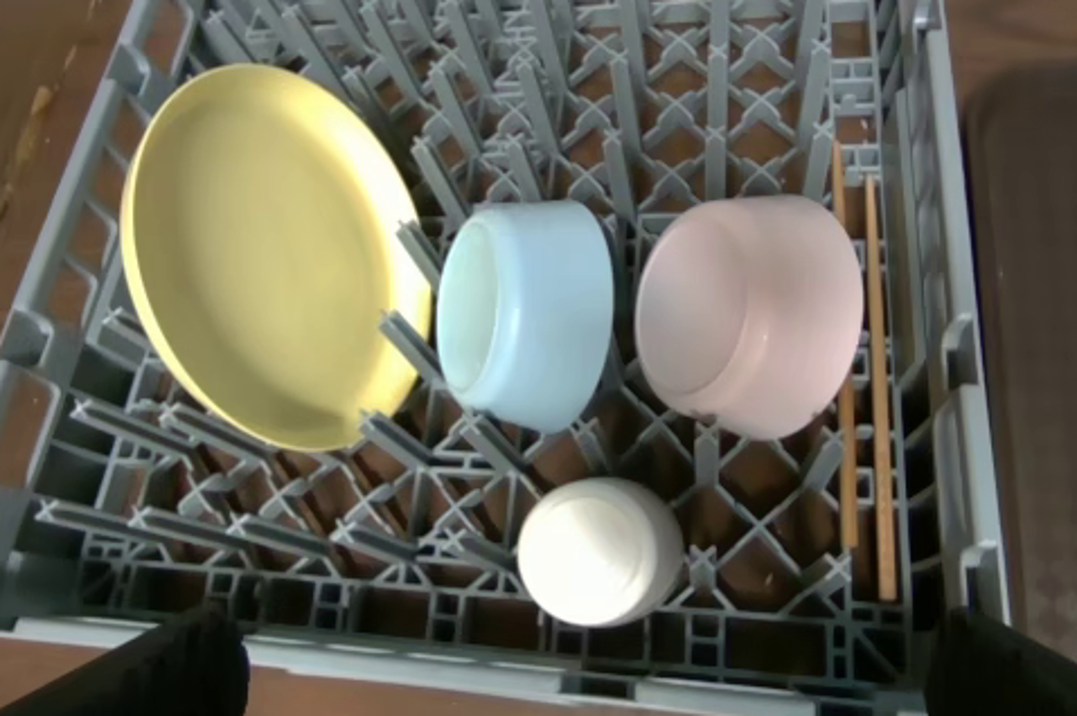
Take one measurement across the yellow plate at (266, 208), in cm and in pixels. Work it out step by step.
Real span ≈ 17.6 cm
Opposite edges: (235, 67), (311, 449)
Apparent span = √((311 - 235)² + (449 - 67)²) = 389 px
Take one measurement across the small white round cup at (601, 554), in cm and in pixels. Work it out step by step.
Real span ≈ 5.8 cm
Opposite edges: (601, 478), (601, 624)
Apparent span = 624 - 478 = 146 px
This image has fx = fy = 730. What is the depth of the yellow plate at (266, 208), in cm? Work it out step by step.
Depth = focal length · real span / apparent span = 730 · 17.6 / 389 = 33.0 cm
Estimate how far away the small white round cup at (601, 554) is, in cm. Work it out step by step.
Depth = focal length · real span / apparent span = 730 · 5.8 / 146 = 29.0 cm
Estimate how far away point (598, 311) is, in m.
0.325
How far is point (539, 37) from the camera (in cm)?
48.5
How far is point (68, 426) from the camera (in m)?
0.421
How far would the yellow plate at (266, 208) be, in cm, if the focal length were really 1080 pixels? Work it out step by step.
Depth = focal length · real span / apparent span = 1080 · 17.6 / 389 = 48.9 cm
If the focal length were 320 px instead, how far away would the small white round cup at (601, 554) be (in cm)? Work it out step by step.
Depth = focal length · real span / apparent span = 320 · 5.8 / 146 = 12.7 cm
